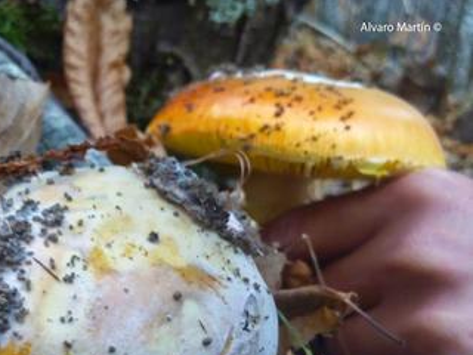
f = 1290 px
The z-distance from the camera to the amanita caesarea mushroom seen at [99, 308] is 12.3 inches.
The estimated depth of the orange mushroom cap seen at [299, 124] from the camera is 18.0 inches.
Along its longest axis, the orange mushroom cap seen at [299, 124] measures 4.0 inches.
